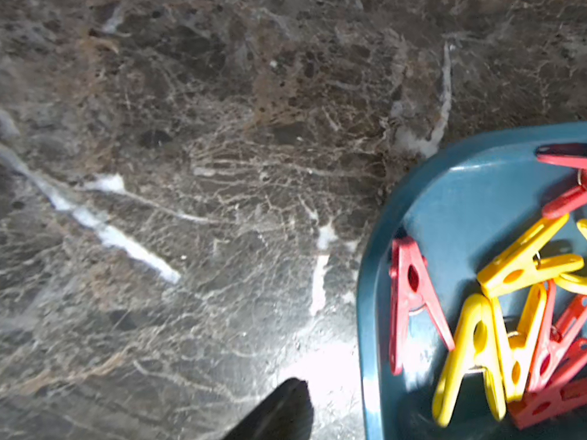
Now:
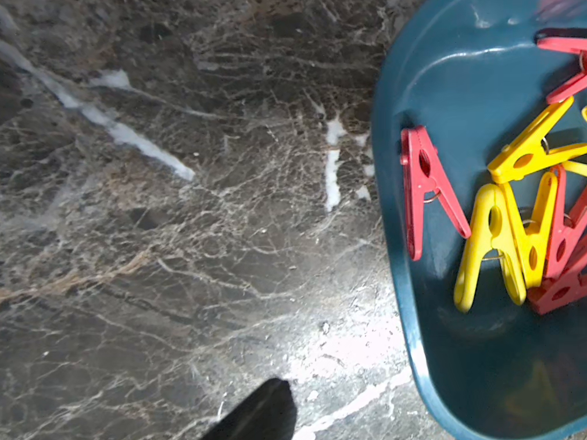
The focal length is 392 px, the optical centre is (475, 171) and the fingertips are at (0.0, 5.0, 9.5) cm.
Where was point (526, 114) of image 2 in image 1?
[521, 223]
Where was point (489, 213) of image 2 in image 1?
[474, 327]
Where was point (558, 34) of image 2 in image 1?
[560, 149]
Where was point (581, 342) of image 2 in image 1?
out of view
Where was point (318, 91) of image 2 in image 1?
[313, 197]
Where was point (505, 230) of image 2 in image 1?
[489, 345]
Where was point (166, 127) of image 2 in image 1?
[156, 230]
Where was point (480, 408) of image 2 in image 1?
out of view
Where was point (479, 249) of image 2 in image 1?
[461, 364]
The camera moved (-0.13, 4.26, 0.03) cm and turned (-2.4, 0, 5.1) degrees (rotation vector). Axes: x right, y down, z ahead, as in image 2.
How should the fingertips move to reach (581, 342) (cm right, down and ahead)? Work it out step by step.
In image 1: out of view, so can't triangulate
Depth by eye ≈ 19.3 cm
Right of the camera ≈ 5.3 cm
Down from the camera ≈ 7.9 cm
From the fingertips = (right, down, depth) − fingertips = (5.3, 7.9, 19.3) − (0.0, 5.0, 9.5) = (5.3, 2.9, 9.8) cm
Between the fingers? no
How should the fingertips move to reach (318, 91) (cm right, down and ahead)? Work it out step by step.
In image 1: (313, 197)
Lens distortion: small
With the camera's turn undone = (313, 197) rotated by (2.4, 0, -5.1) degrees = (316, 195)
Shift in y = 195 − 91 = 104 px
Pixels from centre = 195 − 171 = 24 px
Depth = (focal length × move down − pixels from centre × move ahead) ÷ shift = (392 × 4.26 − 24 × 0.03) ÷ 104 = (1669.92 − 0.72) ÷ 104 = 1669.2 ÷ 104 = 16.1 cm
Right of the camera ≈ -6.4 cm
Down from the camera ≈ -3.1 cm
From the fingertips = (right, down, depth) − fingertips = (-6.4, -3.1, 16.1) − (0.0, 5.0, 9.5) = (-6.4, -8.1, 6.6) cm
Between the fingers? no
